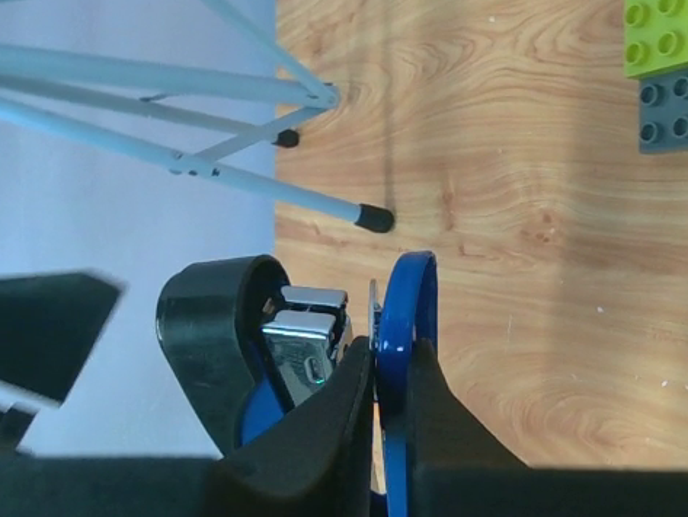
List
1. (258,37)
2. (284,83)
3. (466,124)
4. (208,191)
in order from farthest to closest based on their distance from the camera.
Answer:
(208,191), (284,83), (258,37), (466,124)

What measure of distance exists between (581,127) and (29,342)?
256mm

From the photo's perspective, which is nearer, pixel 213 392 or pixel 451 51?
pixel 213 392

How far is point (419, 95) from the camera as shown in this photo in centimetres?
43.5

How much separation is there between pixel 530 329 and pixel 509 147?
10.5 cm

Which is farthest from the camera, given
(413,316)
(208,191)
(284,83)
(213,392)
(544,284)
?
(208,191)

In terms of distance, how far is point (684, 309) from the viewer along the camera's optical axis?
0.253 m

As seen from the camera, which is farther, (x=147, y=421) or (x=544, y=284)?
(x=147, y=421)

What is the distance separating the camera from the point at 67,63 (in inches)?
16.79

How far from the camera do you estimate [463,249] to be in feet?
1.290

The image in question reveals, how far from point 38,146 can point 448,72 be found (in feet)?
1.449

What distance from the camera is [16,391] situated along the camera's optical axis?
0.236 m

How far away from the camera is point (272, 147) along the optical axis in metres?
0.718

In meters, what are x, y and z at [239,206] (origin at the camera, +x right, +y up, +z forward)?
(-0.118, 0.060, 0.743)

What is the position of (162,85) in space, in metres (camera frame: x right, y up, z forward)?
(-0.126, 0.122, 0.459)

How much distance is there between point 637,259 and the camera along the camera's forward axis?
274 mm

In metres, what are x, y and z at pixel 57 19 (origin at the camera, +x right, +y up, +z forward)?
(-0.275, 0.232, 0.646)

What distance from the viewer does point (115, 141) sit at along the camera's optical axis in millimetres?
415

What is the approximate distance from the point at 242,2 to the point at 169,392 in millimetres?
439

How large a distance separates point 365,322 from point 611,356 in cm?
25.4

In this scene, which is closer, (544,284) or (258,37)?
(544,284)

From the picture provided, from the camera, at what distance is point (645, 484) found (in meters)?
0.031

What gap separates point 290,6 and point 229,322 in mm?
569
